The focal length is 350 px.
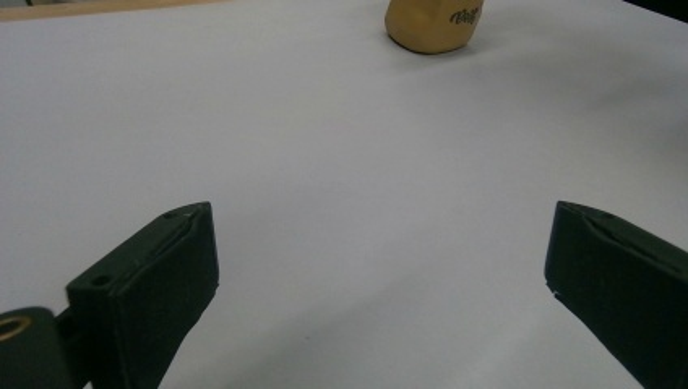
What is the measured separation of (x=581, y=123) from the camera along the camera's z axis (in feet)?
0.84

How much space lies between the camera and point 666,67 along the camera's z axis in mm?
350

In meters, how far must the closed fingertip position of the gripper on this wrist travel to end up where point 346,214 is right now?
0.06

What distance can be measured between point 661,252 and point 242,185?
0.529 ft

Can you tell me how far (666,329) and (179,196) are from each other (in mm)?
178

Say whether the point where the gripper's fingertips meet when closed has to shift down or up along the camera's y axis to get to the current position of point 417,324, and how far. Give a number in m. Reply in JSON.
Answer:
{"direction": "down", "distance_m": 0.044}

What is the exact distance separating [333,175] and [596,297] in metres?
0.14

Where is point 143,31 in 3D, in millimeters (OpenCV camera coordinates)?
(-166, -135, 289)

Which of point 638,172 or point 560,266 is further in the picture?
point 638,172

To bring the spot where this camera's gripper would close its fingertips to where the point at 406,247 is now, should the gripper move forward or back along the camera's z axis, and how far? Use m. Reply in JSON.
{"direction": "forward", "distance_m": 0.051}

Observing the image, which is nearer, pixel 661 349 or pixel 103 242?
pixel 661 349

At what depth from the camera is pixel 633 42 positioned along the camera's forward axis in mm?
389

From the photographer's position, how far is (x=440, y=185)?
196mm

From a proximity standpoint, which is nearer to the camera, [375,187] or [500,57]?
[375,187]

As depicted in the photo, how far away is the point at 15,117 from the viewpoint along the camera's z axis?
0.20 m

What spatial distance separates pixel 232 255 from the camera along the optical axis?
0.497 feet

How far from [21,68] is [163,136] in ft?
0.41

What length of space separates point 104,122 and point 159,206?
8.1 centimetres

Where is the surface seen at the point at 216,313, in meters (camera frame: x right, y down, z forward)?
(-0.049, 0.045, 0.133)

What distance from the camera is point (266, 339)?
129mm

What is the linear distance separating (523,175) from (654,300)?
15.6cm

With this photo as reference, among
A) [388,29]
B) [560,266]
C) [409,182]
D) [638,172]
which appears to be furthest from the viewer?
[388,29]

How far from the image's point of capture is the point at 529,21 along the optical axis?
40.3 centimetres

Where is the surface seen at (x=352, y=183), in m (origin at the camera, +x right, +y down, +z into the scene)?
(0.004, -0.006, 0.190)

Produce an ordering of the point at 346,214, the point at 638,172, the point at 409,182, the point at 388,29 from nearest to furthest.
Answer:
the point at 346,214
the point at 409,182
the point at 638,172
the point at 388,29

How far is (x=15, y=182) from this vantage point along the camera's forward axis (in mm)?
167

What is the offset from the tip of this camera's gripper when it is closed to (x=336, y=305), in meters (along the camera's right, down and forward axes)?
(-0.013, 0.037, 0.027)
